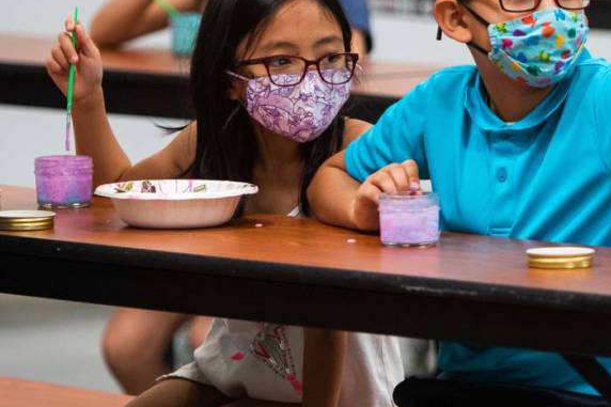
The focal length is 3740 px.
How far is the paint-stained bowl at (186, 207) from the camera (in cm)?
549.2
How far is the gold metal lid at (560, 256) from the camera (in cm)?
489.8
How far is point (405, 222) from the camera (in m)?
5.230
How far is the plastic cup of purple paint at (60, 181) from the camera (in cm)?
588.3
